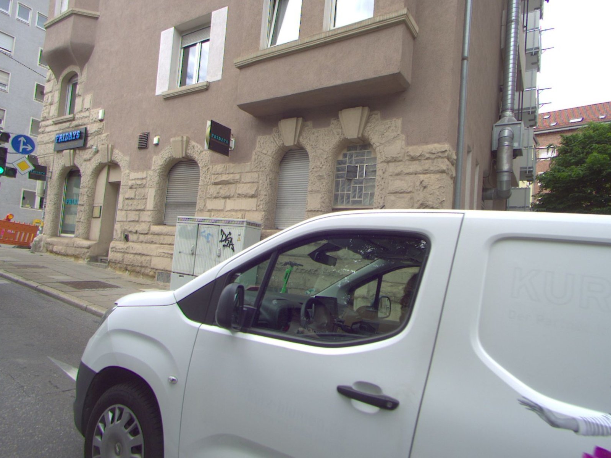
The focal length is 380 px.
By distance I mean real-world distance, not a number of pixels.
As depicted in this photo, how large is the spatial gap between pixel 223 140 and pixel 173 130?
227cm

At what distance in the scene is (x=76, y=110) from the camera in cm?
1297

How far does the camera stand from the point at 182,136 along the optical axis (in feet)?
32.4

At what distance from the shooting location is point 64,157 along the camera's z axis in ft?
42.6

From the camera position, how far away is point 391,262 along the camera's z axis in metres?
1.55

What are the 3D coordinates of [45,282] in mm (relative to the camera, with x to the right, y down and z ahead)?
(-5523, 1099, 8140)

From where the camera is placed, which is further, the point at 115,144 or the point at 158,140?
the point at 115,144

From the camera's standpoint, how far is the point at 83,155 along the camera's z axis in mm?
12453

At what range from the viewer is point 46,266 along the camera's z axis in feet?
33.5

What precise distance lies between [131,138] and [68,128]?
3791mm

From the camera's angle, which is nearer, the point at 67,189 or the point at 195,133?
the point at 195,133

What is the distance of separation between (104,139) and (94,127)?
0.79 m

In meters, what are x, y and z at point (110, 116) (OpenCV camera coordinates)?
(-6.01, -3.33, 11.89)

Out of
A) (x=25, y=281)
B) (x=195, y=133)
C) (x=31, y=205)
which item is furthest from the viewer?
(x=31, y=205)

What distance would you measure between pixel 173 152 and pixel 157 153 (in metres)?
0.73

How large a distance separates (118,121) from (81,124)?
6.89ft

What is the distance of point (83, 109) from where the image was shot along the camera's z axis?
12771mm

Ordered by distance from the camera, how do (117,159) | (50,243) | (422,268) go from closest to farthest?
(422,268), (117,159), (50,243)

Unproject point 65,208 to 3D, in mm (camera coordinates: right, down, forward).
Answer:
(-8390, -669, 13425)

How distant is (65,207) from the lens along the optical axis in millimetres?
13426

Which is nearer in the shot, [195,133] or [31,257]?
[195,133]

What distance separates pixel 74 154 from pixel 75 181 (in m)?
1.29

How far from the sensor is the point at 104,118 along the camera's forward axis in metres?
12.0
